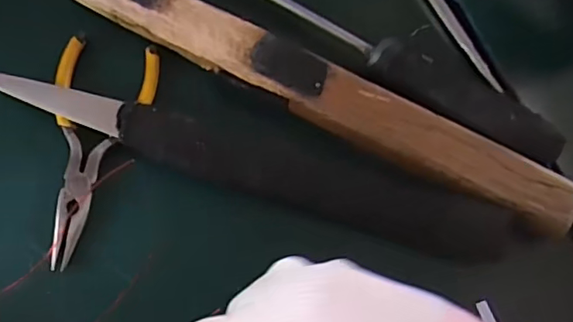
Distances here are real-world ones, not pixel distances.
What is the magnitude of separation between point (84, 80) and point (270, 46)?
0.326 feet

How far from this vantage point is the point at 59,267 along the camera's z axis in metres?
0.254

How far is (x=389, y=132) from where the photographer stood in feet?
0.915

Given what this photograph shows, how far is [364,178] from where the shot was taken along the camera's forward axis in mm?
276

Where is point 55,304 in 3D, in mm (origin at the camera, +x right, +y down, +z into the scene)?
(-113, 70, 251)

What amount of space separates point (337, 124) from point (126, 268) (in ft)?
0.416

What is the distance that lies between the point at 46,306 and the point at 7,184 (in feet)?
0.217

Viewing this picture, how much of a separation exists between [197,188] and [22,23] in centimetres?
14.0

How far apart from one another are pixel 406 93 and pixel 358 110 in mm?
29

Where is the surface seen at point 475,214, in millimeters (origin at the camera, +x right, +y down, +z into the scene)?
(89, 26, 275)

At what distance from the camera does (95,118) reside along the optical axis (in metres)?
0.271

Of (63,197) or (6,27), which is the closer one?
(63,197)

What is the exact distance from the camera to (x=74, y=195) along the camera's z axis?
261mm

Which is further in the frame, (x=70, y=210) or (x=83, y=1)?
(x=83, y=1)

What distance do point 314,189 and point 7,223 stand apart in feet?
0.509

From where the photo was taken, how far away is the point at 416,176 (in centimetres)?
27.7

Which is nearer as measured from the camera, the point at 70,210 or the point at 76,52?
the point at 70,210

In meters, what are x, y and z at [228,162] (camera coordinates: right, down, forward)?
(-0.029, 0.001, 0.269)

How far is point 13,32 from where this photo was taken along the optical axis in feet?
0.957

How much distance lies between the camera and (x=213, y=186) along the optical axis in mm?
264

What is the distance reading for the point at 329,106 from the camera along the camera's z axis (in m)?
0.279
